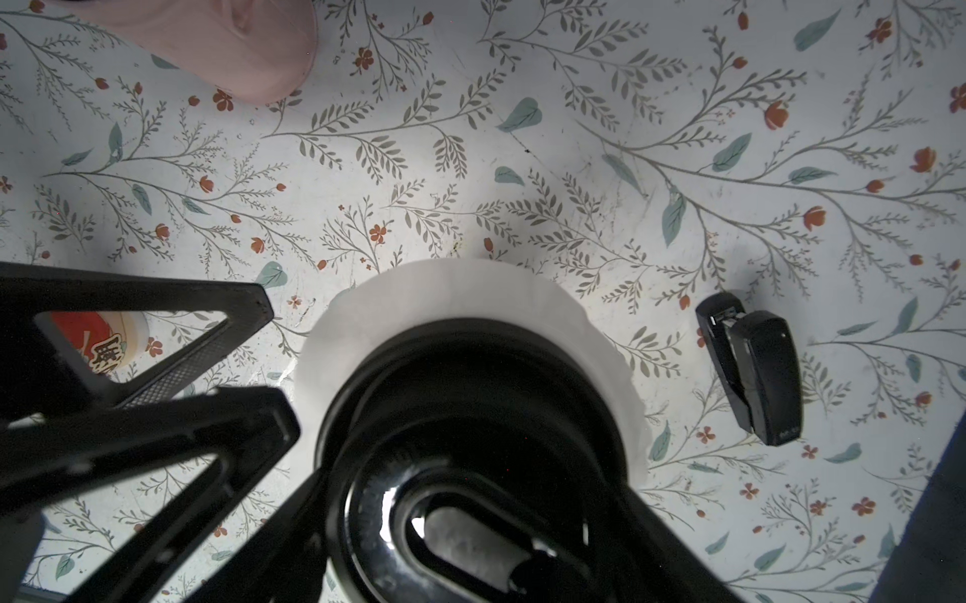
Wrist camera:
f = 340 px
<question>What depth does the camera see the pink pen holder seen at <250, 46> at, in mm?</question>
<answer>Estimated at 190 mm.</answer>
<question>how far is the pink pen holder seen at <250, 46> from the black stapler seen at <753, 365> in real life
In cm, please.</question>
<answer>The distance is about 35.8 cm.</answer>
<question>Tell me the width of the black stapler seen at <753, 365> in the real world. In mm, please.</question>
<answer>That'd be about 55 mm.</answer>
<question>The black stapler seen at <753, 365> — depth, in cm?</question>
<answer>22.3 cm from the camera.</answer>
